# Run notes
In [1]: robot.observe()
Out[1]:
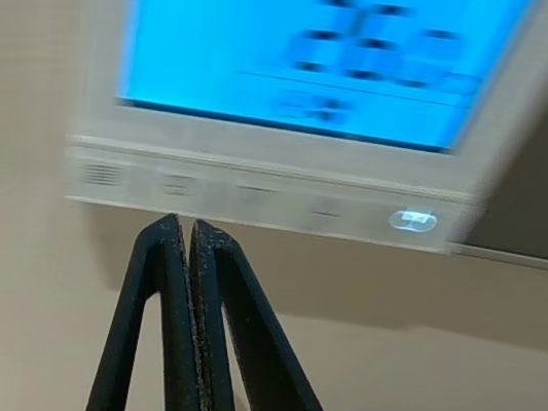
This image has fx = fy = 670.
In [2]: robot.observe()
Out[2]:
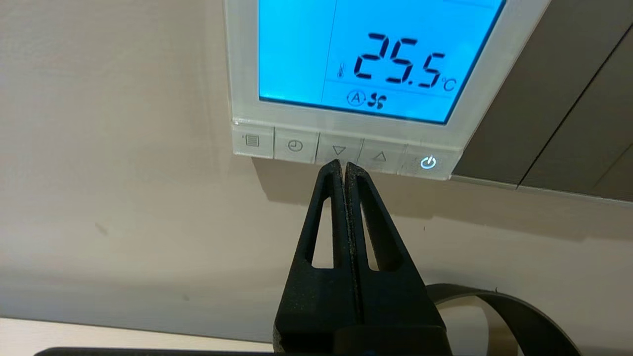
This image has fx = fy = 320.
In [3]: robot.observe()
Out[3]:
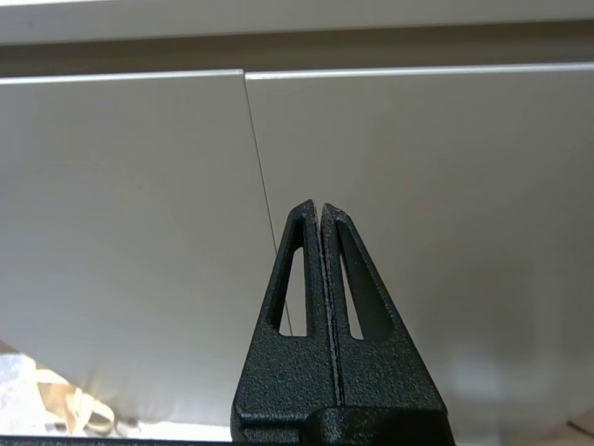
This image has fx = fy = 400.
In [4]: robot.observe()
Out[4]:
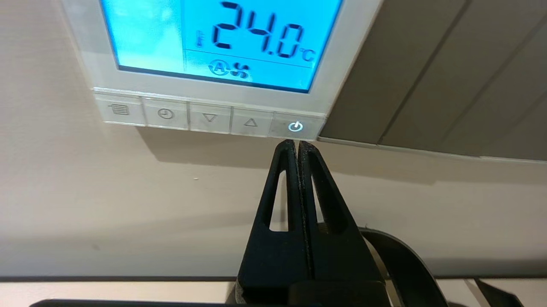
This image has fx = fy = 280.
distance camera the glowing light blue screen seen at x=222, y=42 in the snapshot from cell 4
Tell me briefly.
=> It's 8.4 centimeters away.
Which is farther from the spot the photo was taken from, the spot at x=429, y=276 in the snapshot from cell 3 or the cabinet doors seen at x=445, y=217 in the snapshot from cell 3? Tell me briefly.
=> The spot at x=429, y=276 in the snapshot from cell 3 is more distant.
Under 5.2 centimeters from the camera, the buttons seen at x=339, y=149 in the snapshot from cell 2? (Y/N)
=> N.
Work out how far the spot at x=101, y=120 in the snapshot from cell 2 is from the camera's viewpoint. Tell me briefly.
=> Maybe 13.6 centimeters.
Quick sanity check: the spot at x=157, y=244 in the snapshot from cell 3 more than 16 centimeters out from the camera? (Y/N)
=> Y.
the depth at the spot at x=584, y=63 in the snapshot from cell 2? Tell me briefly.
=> The depth is 9.7 centimeters.
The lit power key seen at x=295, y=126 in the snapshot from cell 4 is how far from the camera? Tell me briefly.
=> Depth: 11.2 centimeters.
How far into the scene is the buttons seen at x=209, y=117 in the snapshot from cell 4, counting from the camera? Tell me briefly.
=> It's 10.5 centimeters away.
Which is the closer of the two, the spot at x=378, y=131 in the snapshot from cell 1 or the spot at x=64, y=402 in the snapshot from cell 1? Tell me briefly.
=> Should be the spot at x=378, y=131 in the snapshot from cell 1.
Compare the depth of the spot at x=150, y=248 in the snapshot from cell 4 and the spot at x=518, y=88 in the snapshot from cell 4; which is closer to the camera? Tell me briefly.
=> It's the spot at x=518, y=88 in the snapshot from cell 4.
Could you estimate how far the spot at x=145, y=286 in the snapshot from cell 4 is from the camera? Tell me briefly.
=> Approximately 22.8 centimeters.
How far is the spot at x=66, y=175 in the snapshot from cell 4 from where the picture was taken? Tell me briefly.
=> 15.6 centimeters from the camera.
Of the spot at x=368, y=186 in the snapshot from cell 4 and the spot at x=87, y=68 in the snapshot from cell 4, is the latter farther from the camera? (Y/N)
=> N.
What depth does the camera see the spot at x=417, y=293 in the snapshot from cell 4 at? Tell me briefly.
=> Depth: 22.1 centimeters.
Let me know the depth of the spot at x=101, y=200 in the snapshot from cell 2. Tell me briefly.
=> That's 17.3 centimeters.
